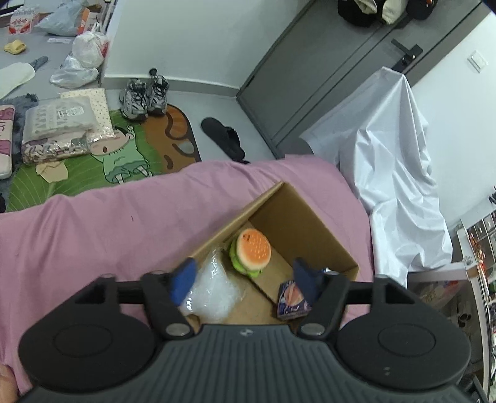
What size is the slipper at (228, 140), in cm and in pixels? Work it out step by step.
True size ≈ 28.7 cm
Endpoints: (205, 117), (245, 157)
Size in the image = √((245 − 205)² + (157 − 117)²) = 57 px
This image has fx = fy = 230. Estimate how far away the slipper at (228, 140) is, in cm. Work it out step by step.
Distance = focal length × true size / size in the image = 230 × 28.7 / 57 = 115.8 cm
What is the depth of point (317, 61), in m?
1.012
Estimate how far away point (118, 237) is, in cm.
22.1
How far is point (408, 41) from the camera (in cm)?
64.0
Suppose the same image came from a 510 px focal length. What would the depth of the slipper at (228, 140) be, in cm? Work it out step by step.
Distance = focal length × true size / size in the image = 510 × 28.7 / 57 = 256.8 cm
